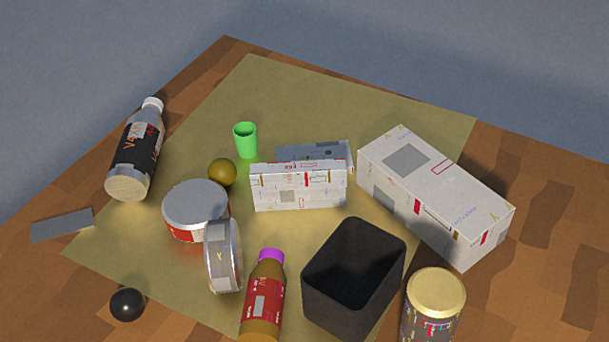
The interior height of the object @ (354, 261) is 71 mm.
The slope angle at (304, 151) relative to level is 1°.
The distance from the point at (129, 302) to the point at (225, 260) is 119 mm.
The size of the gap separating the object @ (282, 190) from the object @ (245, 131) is 77 mm.
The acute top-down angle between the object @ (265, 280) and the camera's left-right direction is 84°.
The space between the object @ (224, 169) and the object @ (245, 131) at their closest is 28 mm.
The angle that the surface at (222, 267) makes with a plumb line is 38°.
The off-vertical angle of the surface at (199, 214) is 90°.
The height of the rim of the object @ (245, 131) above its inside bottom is 43 mm.
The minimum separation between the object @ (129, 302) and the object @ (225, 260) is 77 mm.
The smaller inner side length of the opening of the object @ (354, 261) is 75 mm.
